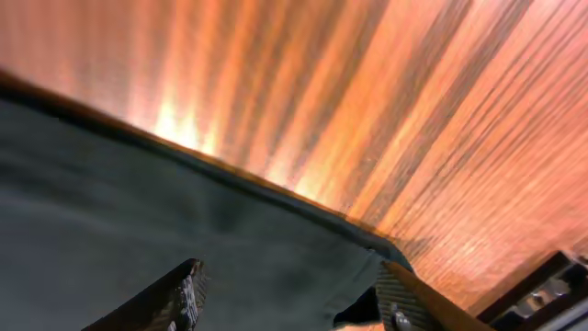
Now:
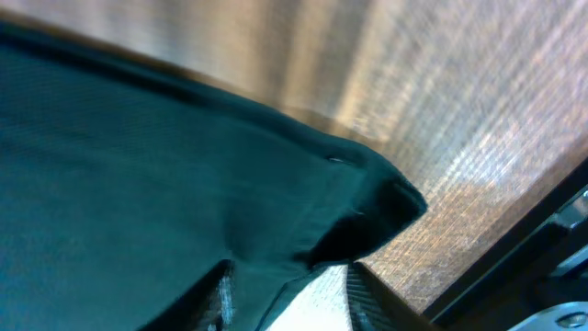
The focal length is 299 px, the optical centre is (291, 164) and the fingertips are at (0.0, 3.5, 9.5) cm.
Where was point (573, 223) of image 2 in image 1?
[527, 315]
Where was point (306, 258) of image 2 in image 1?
[333, 317]
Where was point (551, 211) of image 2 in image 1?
[511, 303]
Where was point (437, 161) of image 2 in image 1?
[437, 260]
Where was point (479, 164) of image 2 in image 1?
[464, 265]
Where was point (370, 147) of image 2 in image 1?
[396, 245]
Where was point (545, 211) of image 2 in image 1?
[507, 302]
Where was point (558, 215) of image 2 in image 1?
[516, 307]
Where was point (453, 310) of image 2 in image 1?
out of view
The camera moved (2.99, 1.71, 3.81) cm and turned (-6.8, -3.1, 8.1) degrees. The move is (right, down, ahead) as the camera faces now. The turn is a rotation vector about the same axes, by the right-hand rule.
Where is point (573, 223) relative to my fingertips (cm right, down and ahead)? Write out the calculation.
Same point in image 1: (527, 315)
Lens distortion: small
Corrected for the turn = (527, 315) rotated by (6.8, 3.1, -8.1) degrees = (560, 244)
Shift in y = 244 - 223 = 21 px
Pixels from centre = 244 - 164 = 80 px
Depth = (focal length * move down - pixels from centre * move ahead) / shift = (299 * 1.71 - 80 * 3.81) / 21 = (511.29 - 304.8) / 21 = 206.49 / 21 = 9.8 cm
Right of the camera ≈ 9.4 cm
Down from the camera ≈ 2.0 cm
Offset = (right, down, depth) - fingertips = (9.4, 2.0, 9.8) - (0.0, 3.5, 9.5) = (9.4, -1.5, 0.3) cm
If I closed now, would that point be between the fingertips? no
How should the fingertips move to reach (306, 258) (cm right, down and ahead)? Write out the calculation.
Same point in image 1: (333, 317)
Lens distortion: small
Corrected for the turn = (333, 317) rotated by (6.8, 3.1, -8.1) degrees = (365, 268)
Shift in x = 365 - 306 = 59 px
Pixels from centre = 365 - 291 = 74 px
Depth = (focal length * move right - pixels from centre * move ahead) / shift = (299 * 2.99 - 74 * 3.81) / 59 = (894.01 - 281.94) / 59 = 612.07 / 59 = 10.4 cm
Right of the camera = (x - centre x) * depth / focal length = (306 - 291) * 10.4 / 299 = 0.5 cm
Down from the camera = (y - centre y) * depth / focal length = (258 - 164) * 10.4 / 299 = 3.3 cm
Offset = (right, down, depth) - fingertips = (0.5, 3.3, 10.4) - (0.0, 3.5, 9.5) = (0.5, -0.2, 0.9) cm
If I closed now, would that point be between the fingertips? maybe
